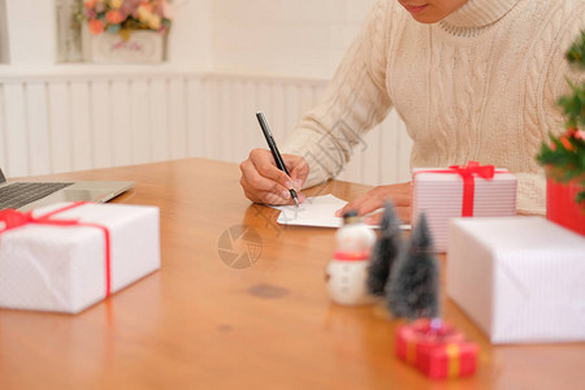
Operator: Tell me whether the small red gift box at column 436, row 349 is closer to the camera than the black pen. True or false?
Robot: true
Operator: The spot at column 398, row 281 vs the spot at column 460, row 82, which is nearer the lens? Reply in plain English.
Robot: The spot at column 398, row 281, it seems.
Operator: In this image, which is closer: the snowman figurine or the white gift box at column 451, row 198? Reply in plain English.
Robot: That's the snowman figurine.
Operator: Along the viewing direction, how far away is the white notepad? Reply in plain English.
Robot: Roughly 1.49 m from the viewpoint.
